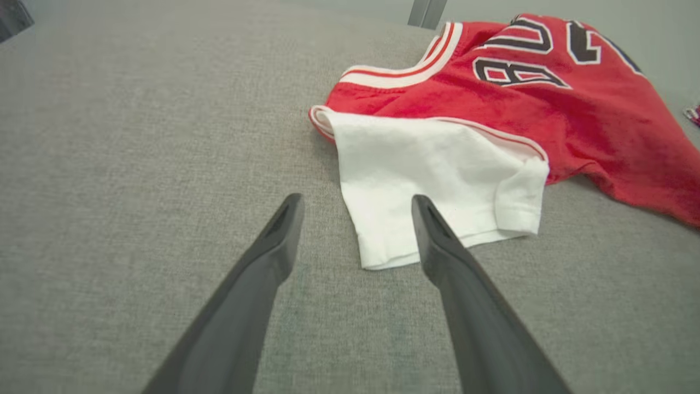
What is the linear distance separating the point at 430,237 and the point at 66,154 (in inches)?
8.36

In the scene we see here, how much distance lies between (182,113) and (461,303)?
0.20 metres

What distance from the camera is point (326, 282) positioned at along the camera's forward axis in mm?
139

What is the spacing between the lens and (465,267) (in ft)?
0.24

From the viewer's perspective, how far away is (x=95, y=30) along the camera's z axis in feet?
0.80

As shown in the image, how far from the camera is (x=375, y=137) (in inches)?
5.97

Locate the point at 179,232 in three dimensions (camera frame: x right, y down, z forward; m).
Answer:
(-0.090, 0.024, 0.139)

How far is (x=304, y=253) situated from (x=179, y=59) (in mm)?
204

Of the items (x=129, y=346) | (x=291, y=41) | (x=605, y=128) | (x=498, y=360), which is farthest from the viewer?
(x=291, y=41)

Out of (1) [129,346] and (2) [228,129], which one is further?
(2) [228,129]

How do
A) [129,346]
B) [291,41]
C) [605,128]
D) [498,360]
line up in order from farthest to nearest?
1. [291,41]
2. [605,128]
3. [129,346]
4. [498,360]

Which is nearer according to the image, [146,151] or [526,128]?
[146,151]

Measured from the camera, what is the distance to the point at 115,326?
115mm

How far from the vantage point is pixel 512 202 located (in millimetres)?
165

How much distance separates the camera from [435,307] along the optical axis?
0.462 ft

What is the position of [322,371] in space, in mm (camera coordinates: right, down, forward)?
(-12, 84, 121)

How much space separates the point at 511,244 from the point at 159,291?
0.651 feet

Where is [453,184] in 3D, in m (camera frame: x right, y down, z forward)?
(0.067, -0.002, 0.170)

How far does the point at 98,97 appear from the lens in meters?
0.18

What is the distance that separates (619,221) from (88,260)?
0.34 meters

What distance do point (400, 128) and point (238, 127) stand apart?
11.1cm

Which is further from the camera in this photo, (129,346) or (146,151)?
(146,151)

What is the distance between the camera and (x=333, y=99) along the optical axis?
0.678 ft
